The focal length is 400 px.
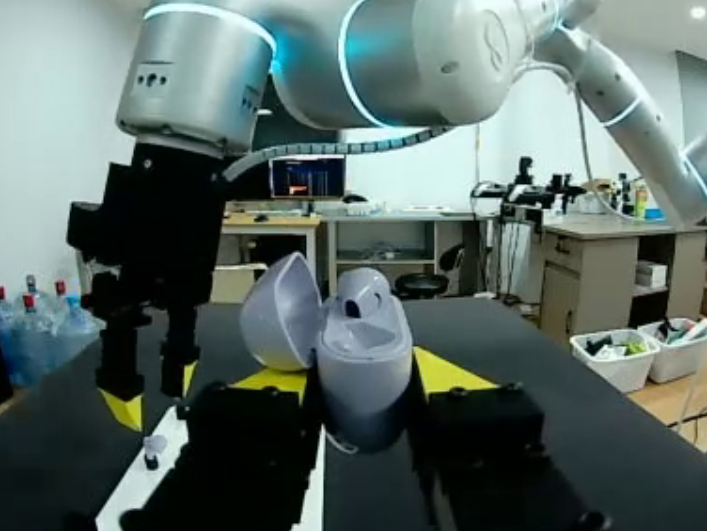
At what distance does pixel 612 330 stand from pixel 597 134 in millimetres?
1946

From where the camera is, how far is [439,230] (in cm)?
276.2

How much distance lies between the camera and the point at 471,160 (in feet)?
9.56

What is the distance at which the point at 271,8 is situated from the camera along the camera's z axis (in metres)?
0.21

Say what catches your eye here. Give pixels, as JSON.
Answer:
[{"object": "walls", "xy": [25, 63]}]

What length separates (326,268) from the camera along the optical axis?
9.013 ft

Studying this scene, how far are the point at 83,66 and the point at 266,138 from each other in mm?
1589

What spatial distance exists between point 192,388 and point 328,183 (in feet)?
8.08

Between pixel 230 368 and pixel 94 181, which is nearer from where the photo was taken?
pixel 230 368

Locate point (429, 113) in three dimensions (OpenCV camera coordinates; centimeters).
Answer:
(4.7, -9.2, 22.6)

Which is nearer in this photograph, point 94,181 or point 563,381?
point 563,381

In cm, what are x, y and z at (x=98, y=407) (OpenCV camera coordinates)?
(-26.9, 16.4, 34.3)

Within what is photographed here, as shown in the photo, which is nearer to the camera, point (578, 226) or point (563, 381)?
point (563, 381)

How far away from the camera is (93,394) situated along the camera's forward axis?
1.196ft

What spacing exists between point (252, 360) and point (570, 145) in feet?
10.48

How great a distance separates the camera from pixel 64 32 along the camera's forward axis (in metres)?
1.75

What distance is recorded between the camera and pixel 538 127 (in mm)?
2810

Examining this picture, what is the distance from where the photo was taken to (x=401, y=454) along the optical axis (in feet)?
1.04
